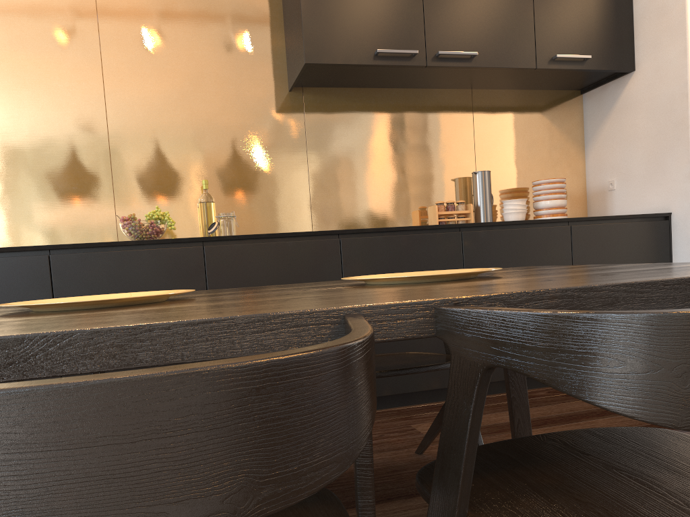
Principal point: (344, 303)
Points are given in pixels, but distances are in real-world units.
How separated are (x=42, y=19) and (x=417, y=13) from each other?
1932mm

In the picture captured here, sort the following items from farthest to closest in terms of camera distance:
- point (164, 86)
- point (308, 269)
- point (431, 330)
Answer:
point (164, 86) > point (308, 269) > point (431, 330)

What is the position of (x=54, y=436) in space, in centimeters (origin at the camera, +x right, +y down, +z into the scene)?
(-17, 8, 35)

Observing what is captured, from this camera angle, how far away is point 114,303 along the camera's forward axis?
105 cm

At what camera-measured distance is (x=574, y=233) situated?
3.14m

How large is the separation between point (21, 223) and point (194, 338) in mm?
2904

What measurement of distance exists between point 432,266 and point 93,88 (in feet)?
6.61

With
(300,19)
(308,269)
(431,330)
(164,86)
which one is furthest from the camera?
(164,86)

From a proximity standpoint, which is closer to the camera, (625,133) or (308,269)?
(308,269)

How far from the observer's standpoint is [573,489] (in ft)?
2.66

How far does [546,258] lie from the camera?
310cm

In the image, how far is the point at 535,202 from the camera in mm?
3635

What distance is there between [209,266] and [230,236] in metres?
0.16

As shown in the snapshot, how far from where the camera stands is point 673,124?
3.23 m

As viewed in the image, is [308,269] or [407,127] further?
[407,127]

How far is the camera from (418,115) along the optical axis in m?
3.62

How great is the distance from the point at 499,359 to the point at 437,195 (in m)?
3.16

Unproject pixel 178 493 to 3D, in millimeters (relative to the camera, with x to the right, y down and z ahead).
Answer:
(-107, 122, 381)

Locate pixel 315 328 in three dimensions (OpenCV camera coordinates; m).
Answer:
(-0.03, 0.03, 0.68)

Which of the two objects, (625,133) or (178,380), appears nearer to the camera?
(178,380)

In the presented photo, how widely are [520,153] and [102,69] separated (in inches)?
98.8

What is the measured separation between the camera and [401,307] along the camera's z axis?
71 cm

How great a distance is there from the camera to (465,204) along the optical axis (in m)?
3.73
